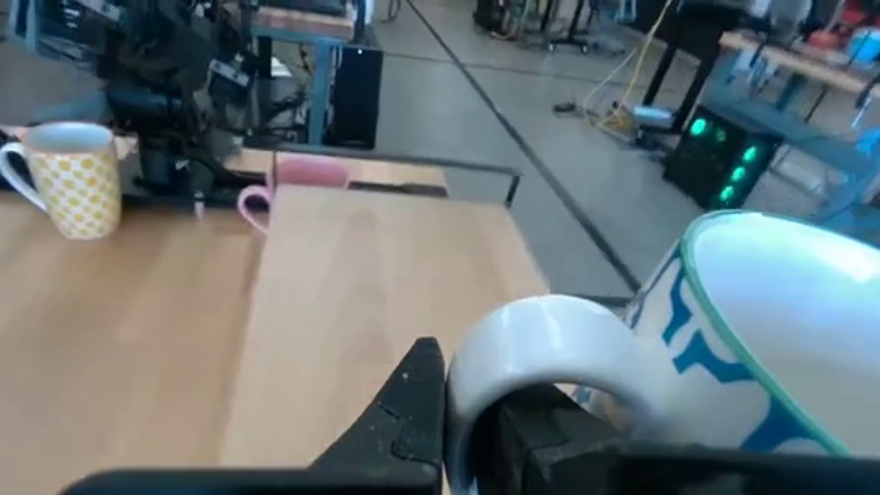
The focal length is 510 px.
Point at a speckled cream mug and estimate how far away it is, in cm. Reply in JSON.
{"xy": [66, 150], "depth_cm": 56.9}
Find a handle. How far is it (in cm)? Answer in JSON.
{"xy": [14, 148], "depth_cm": 53.5}
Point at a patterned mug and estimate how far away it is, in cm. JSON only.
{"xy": [740, 363], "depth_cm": 8.3}
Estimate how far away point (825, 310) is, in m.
0.124
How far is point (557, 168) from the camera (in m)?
3.326
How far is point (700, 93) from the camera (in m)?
3.512
